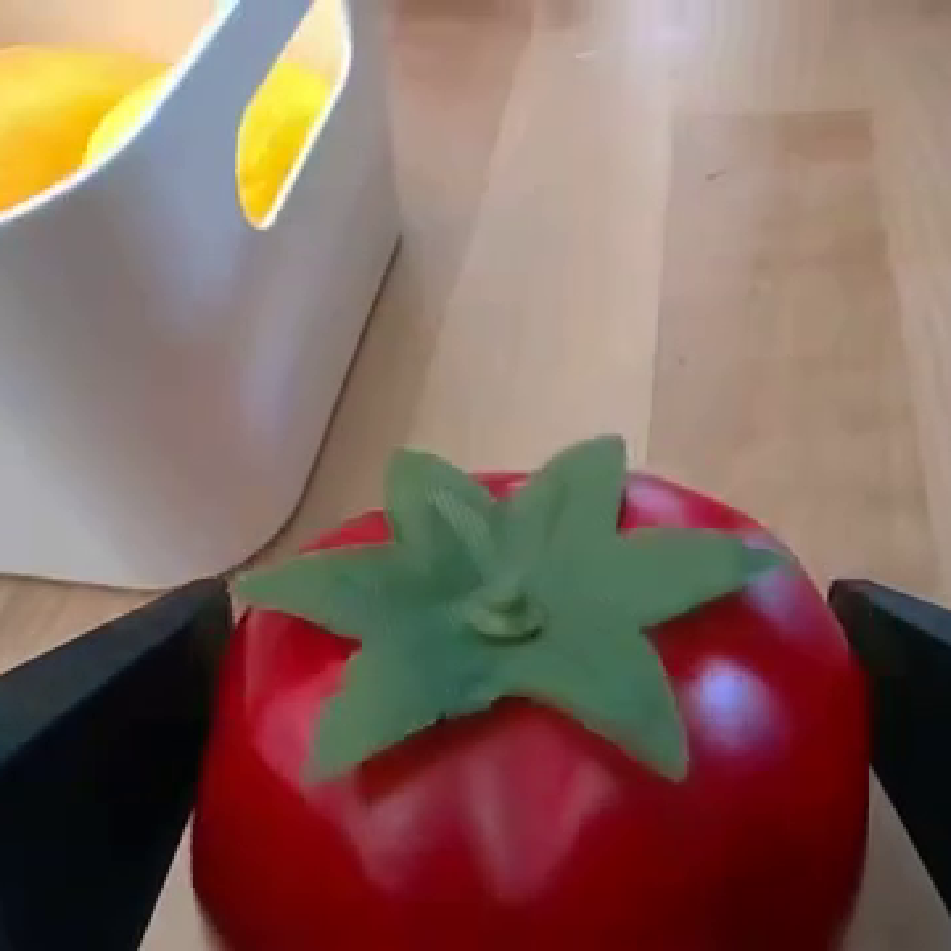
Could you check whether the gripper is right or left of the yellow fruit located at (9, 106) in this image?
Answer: Right
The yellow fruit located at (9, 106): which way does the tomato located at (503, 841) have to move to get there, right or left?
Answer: Left
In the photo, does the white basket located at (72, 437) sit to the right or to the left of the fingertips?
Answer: Left
